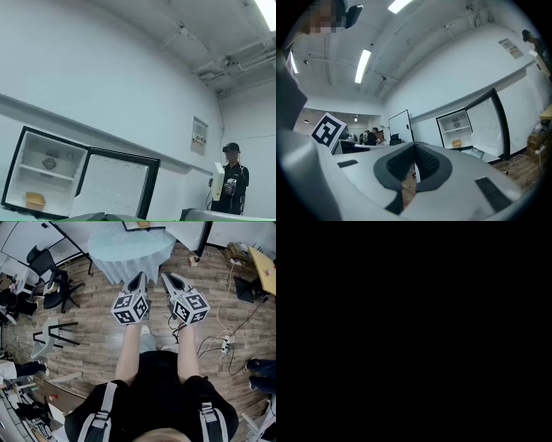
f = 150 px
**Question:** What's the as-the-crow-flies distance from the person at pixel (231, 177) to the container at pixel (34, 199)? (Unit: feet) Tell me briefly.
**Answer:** Roughly 6.7 ft.

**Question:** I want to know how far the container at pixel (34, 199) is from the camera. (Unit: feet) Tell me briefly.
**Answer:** Close to 2.0 ft.

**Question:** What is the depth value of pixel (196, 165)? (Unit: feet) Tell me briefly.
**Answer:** Roughly 7.0 ft.

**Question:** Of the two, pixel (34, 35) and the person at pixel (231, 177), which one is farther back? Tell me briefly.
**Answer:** It would be the person at pixel (231, 177).

